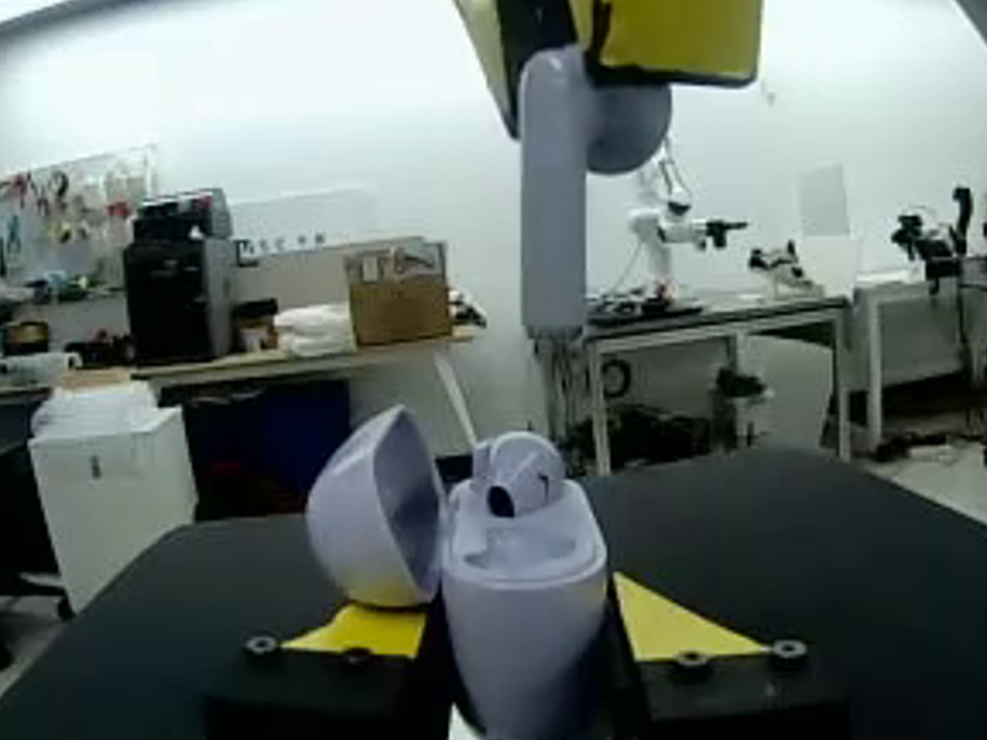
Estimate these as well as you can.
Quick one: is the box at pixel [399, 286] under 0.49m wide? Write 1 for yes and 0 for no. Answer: 1
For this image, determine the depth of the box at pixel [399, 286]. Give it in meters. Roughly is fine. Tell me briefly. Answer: About 2.4m from the camera.
